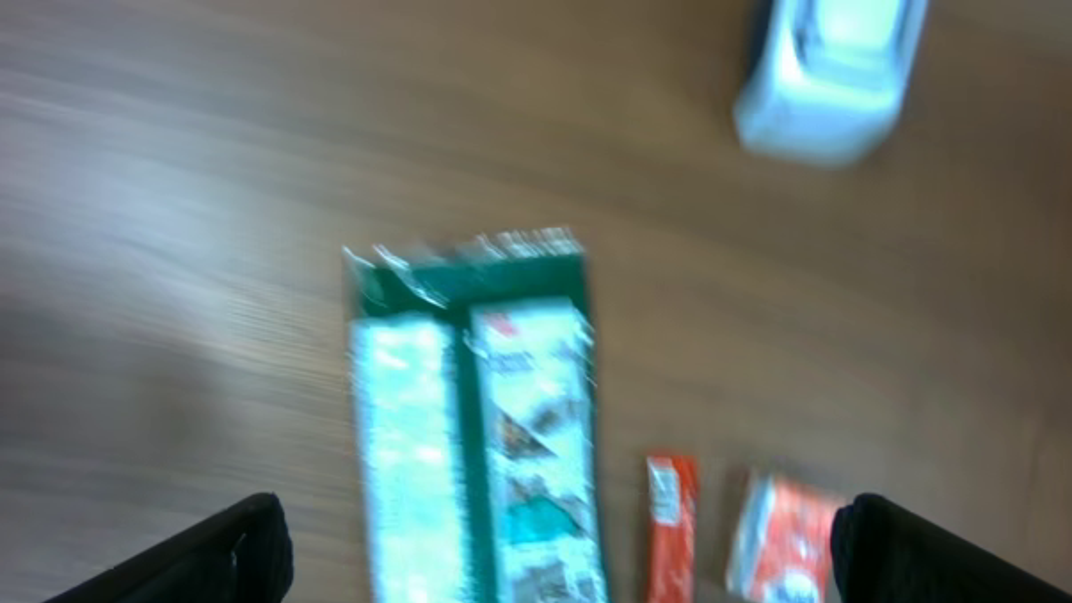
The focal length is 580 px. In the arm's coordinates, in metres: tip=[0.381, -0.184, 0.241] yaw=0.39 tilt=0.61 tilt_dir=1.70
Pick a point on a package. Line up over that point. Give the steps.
Package: at (472, 329)
Spot straight below the gripper: (491, 434)
Offset right in the picture ~ -0.014 m
Offset up in the picture ~ 0.062 m
Picture right, in the arm's axes = (cos(yaw), sin(yaw)) = (cos(0.39), sin(0.39)) = (0.925, 0.380)
Picture up, in the arm's axes = (-sin(yaw), cos(yaw)) = (-0.380, 0.925)
Move = offset right * picture right + offset up * picture up = -0.014 * (0.925, 0.380) + 0.062 * (-0.380, 0.925) = (-0.037, 0.052) m
New position = tip + move = (0.381, -0.184) + (-0.037, 0.052) = (0.344, -0.132) m
Distance to move = sqrt((-0.037)**2 + 0.052**2) = 0.064 m
Lined up before the move (within 0.02 m)? 0.064 >= 0.02, so no
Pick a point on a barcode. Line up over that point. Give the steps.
Barcode: at (662, 474)
Spot straight below the gripper: (491, 434)
Offset right in the picture ~ 0.107 m
Offset up in the picture ~ -0.024 m
Picture right, in the arm's axes = (cos(yaw), sin(yaw)) = (cos(0.39), sin(0.39)) = (0.925, 0.380)
Picture up, in the arm's axes = (-sin(yaw), cos(yaw)) = (-0.380, 0.925)
Move = offset right * picture right + offset up * picture up = 0.107 * (0.925, 0.380) + (-0.024) * (-0.380, 0.925) = (0.108, 0.018) m
New position = tip + move = (0.381, -0.184) + (0.108, 0.018) = (0.489, -0.166) m
Distance to move = sqrt(0.108**2 + 0.018**2) = 0.109 m
Lined up before the move (within 0.02 m)? 0.109 >= 0.02, so no
